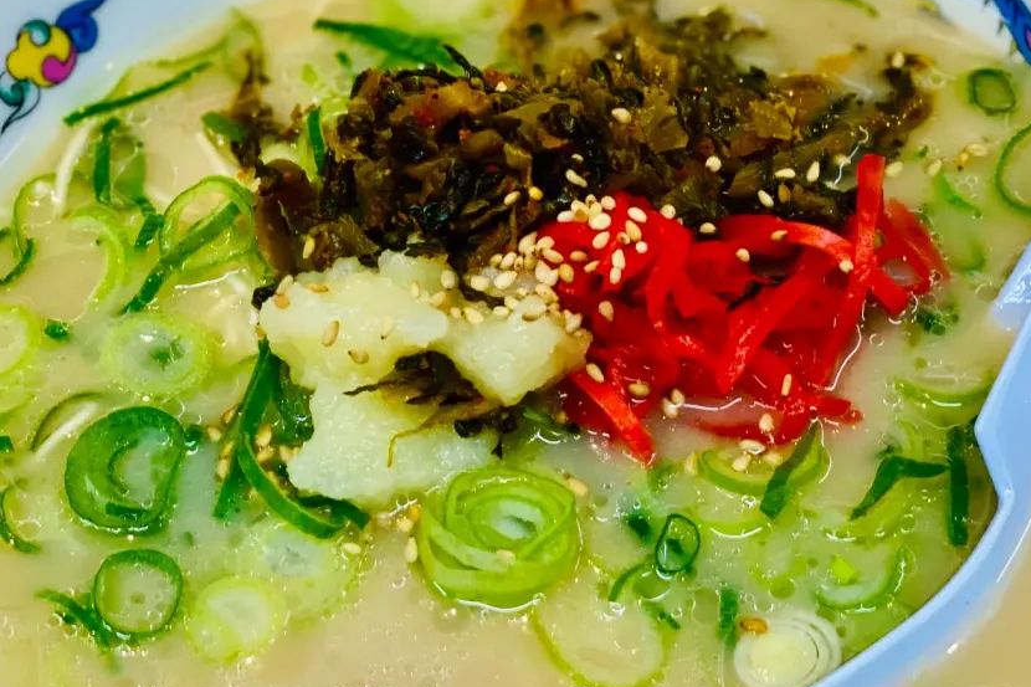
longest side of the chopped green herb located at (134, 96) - 27 mm
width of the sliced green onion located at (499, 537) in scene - 22 mm
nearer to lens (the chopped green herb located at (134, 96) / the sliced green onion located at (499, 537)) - the sliced green onion
